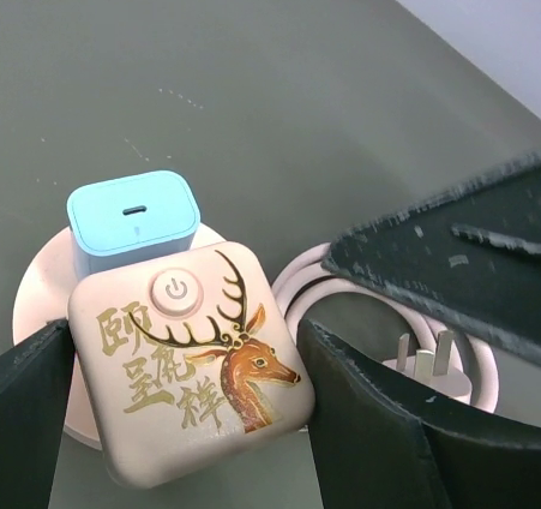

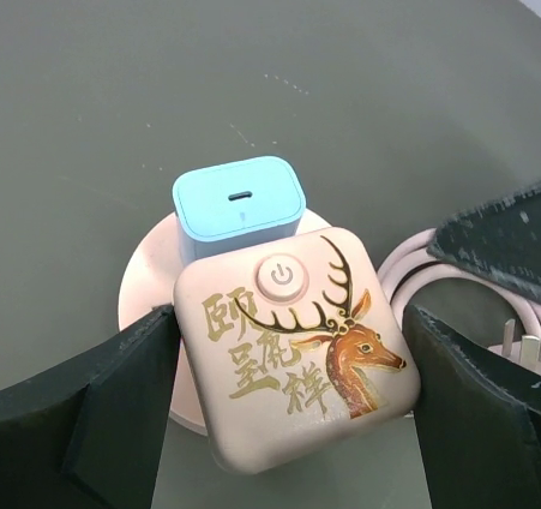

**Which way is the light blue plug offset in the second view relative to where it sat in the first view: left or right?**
Right.

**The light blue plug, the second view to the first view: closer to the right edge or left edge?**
Left edge.

